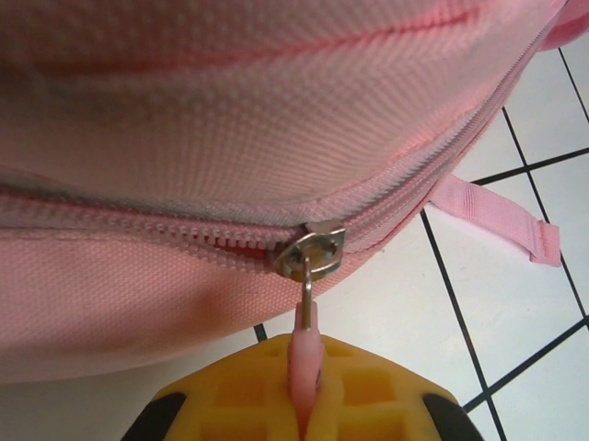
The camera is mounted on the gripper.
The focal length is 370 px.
Question: depth of the surface at (440, 284)
A rough figure will do.
Answer: Along the camera's viewing axis, the surface at (440, 284) is 179 mm out.

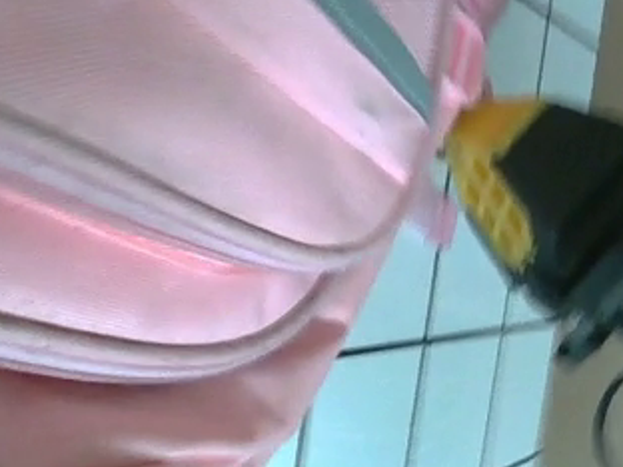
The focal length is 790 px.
Question: depth of the surface at (552, 300)
A rough figure will do.
Answer: Along the camera's viewing axis, the surface at (552, 300) is 294 mm out.

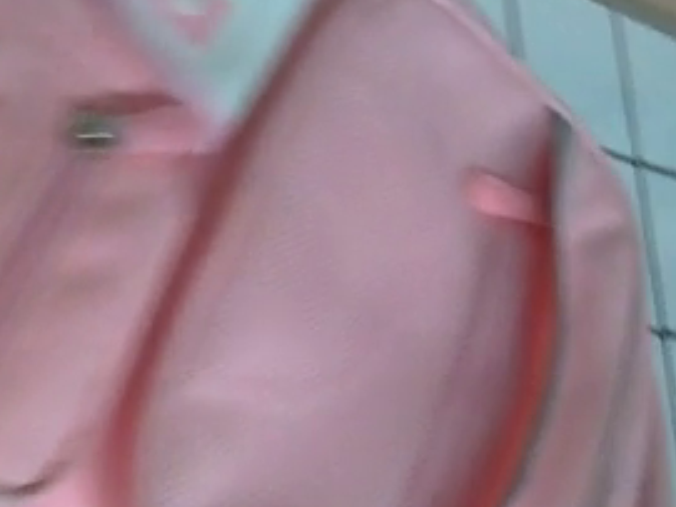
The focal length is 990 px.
Question: depth of the surface at (215, 368)
A rough figure will do.
Answer: Along the camera's viewing axis, the surface at (215, 368) is 256 mm out.

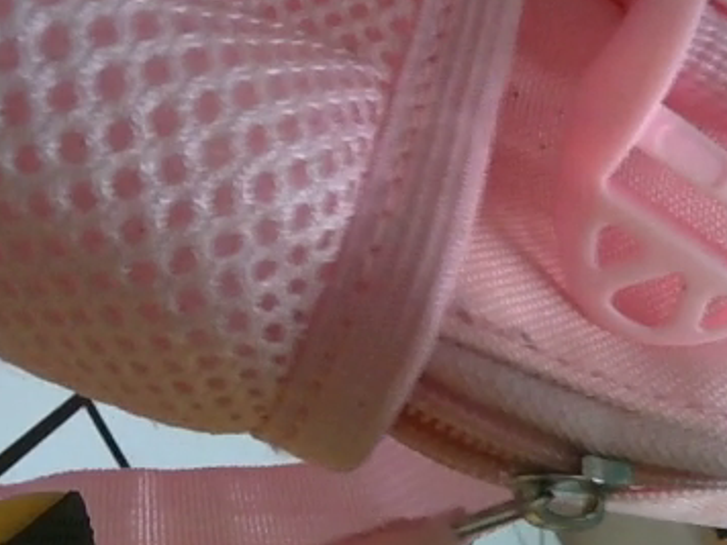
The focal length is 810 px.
Question: depth of the surface at (546, 541)
A rough figure will do.
Answer: Along the camera's viewing axis, the surface at (546, 541) is 597 mm out.

